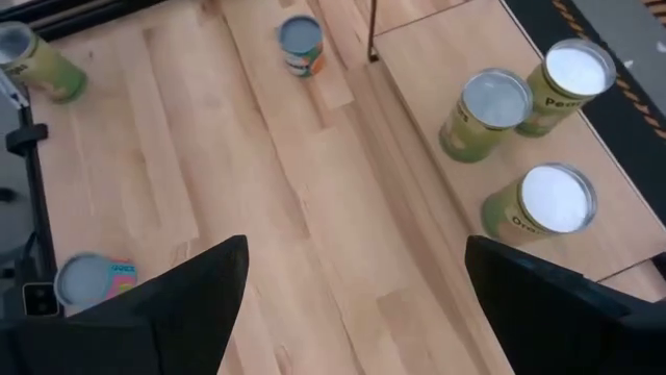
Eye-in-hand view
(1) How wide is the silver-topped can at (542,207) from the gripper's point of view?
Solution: around 0.063 meters
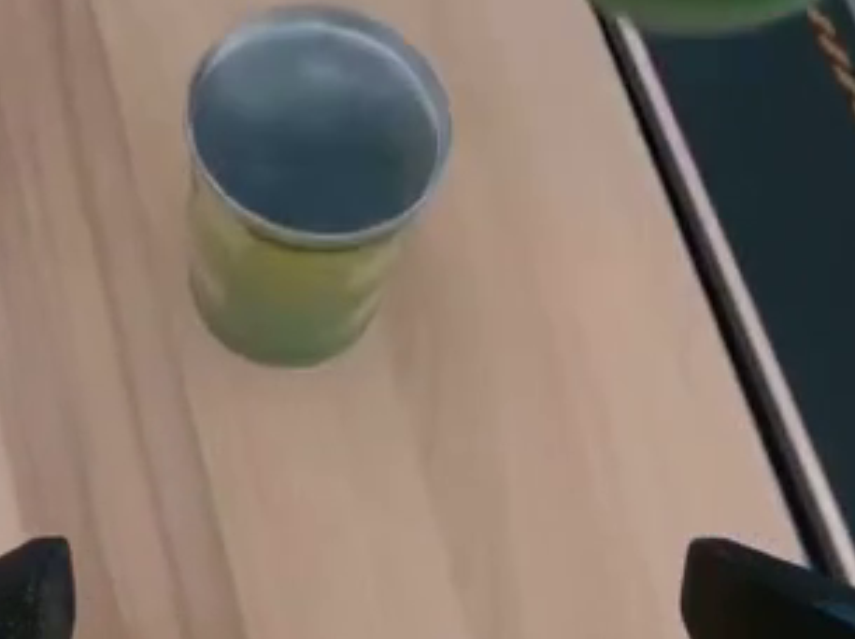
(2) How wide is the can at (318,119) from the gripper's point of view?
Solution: around 0.062 meters
